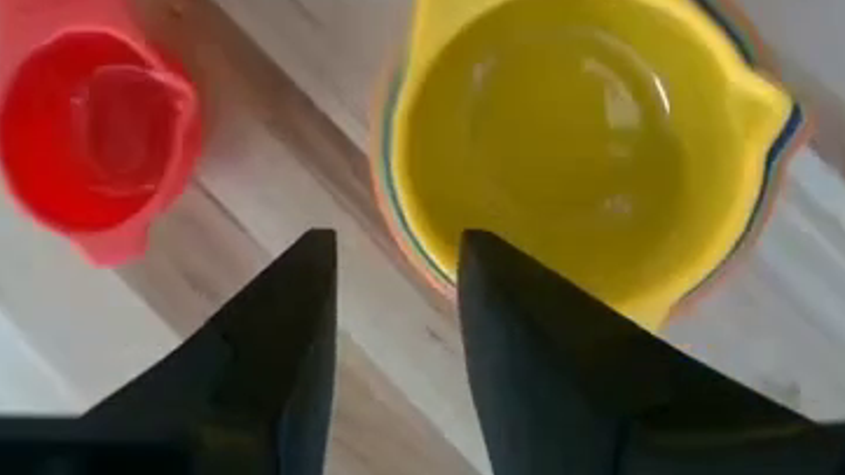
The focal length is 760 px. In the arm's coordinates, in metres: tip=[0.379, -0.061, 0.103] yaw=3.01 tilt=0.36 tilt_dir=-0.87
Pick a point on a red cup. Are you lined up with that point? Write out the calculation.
Red cup: at (90, 129)
Going straight down, the gripper lands at: (454, 195)
Error right in the image ≈ -0.118 m
Error up in the image ≈ 0.007 m
Image right, in the arm's axes = (cos(yaw), sin(yaw)) = (cos(3.01), sin(3.01)) = (-0.991, 0.131)
Image up, in the arm's axes = (-sin(yaw), cos(yaw)) = (-0.131, -0.991)
Move = error right × image right + error up × image up = -0.118 × (-0.991, 0.131) + 0.007 × (-0.131, -0.991) = (0.116, -0.022) m
New position = tip + move = (0.379, -0.061) + (0.116, -0.022) = (0.495, -0.083) m
Length of the move = √(0.116² + (-0.022)²) = 0.118 m
Lined up (within 0.02 m)? 0.118 ≥ 0.02, so no
